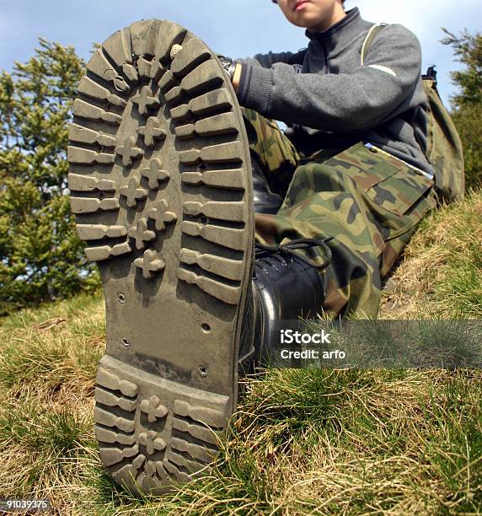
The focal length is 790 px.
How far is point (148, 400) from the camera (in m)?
0.51
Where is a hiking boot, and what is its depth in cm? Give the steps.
Pixel: (163, 246)
Edge pixels: (156, 20), (169, 486)
Apparent size = √((169 − 156)² + (486 − 20)²) = 466 px
Physical size ≈ 30.0 cm
Distance = focal length × physical size ÷ apparent size = 790 × 30.0 ÷ 466 = 50.9 cm
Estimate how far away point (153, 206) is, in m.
0.51
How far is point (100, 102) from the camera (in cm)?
53.4
